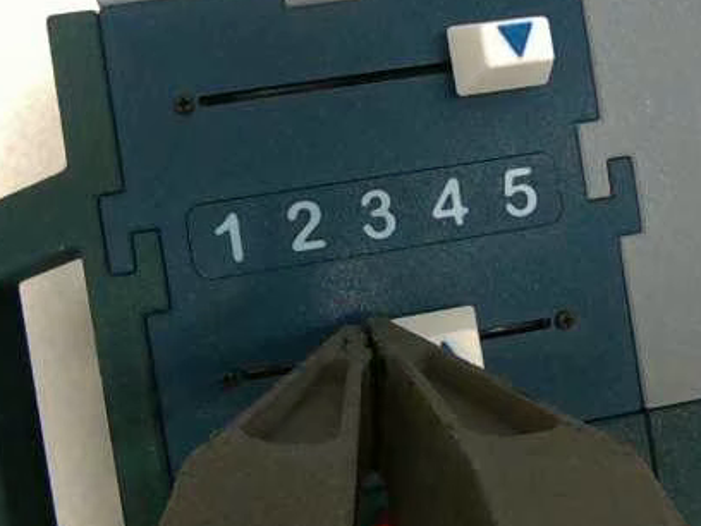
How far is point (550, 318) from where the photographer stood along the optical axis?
15.7 cm

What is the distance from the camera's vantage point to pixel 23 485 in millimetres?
153

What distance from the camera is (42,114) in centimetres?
22.6

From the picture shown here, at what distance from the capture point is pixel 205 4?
0.478 ft

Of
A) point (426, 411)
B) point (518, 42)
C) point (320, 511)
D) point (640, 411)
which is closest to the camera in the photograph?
point (320, 511)

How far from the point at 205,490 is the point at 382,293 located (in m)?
0.08

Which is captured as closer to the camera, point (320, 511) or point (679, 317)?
point (320, 511)

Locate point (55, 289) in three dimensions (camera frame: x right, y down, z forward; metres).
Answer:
(-0.092, 0.008, 0.228)

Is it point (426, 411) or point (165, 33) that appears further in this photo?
point (165, 33)

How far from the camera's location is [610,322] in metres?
0.16

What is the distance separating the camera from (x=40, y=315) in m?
0.23

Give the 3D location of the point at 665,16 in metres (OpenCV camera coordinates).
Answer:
(0.067, -0.052, 0.158)

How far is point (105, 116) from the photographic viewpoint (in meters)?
0.14

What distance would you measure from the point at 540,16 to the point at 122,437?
0.11m

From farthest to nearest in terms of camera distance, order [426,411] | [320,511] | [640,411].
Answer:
[640,411]
[426,411]
[320,511]

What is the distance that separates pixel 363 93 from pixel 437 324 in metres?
0.05

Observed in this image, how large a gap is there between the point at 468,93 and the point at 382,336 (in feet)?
0.17

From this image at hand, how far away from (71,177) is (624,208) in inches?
4.46

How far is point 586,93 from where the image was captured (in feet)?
0.51

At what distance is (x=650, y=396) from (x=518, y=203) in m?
0.05

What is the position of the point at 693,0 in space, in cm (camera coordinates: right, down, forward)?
(7.3, -5.6, 15.8)

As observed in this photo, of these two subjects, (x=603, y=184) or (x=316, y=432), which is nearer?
(x=316, y=432)

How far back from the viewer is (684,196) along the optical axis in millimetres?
160
